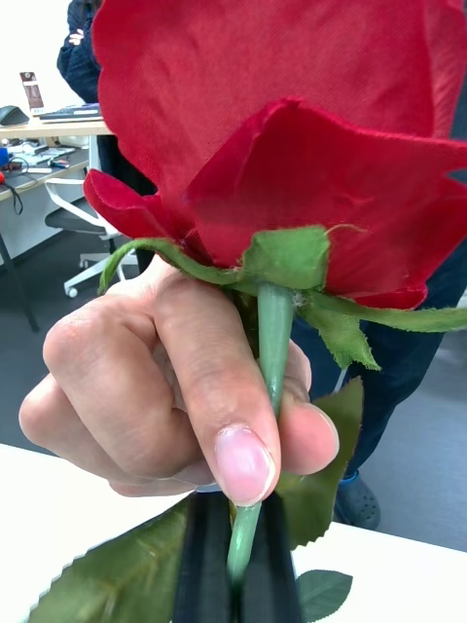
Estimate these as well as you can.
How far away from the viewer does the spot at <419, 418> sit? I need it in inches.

It's roughly 56.8 in from the lens.

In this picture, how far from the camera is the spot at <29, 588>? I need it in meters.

The spot at <29, 588> sits about 0.391 m away.

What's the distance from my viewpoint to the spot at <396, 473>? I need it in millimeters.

Estimated at 1261 mm.

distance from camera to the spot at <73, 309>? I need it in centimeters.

It's roughly 218.0 cm from the lens.

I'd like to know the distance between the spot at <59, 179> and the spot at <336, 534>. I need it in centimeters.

Roughly 199.6 cm in a straight line.

